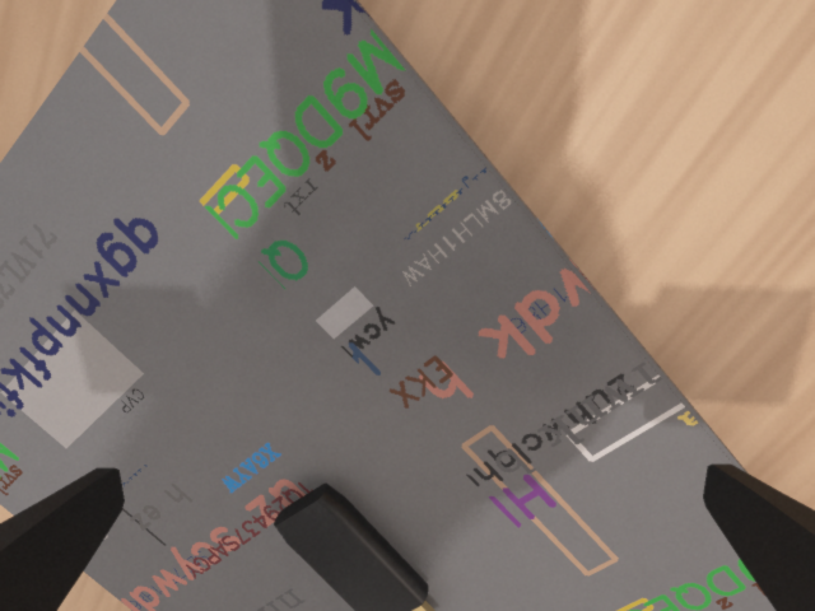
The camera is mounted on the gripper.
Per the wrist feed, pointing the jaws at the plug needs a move down.
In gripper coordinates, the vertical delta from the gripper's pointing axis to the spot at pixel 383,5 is 3 in up.
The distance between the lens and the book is 5 in.
